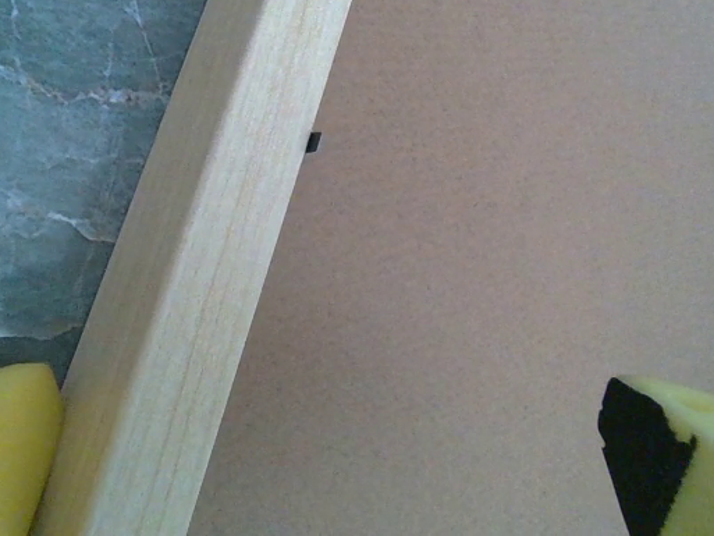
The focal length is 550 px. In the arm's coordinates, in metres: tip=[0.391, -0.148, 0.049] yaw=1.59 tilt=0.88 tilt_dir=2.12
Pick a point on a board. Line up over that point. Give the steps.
Board: at (517, 216)
Where the gripper would land: (210, 356)
Error right in the image: about 0.118 m
Error up in the image: about 0.024 m
Image right, in the arm's axes = (cos(yaw), sin(yaw)) = (cos(1.59), sin(1.59)) = (-0.019, 1.000)
Image up, in the arm's axes = (-sin(yaw), cos(yaw)) = (-1.000, -0.019)
Move = error right * image right + error up * image up = 0.118 * (-0.019, 1.000) + 0.024 * (-1.000, -0.019) = (-0.026, 0.118) m
Target = tip + move = (0.391, -0.148) + (-0.026, 0.118) = (0.365, -0.030) m
Distance to move = sqrt((-0.026)^2 + 0.118^2) = 0.121 m
Lined up to begin with (within 0.02 m)? 0.121 >= 0.02, so no
